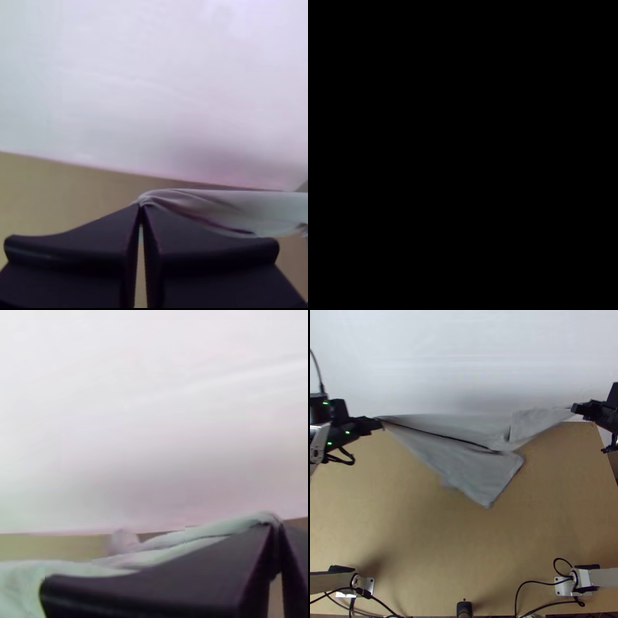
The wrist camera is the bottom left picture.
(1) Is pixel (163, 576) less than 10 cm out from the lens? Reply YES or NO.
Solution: YES.
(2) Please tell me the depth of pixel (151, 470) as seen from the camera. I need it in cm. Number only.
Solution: 54
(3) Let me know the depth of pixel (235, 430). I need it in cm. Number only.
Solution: 44
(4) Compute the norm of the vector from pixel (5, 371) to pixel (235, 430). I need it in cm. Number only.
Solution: 36
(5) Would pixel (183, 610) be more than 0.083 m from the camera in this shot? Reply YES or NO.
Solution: NO.
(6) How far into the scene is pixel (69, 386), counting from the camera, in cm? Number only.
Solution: 46
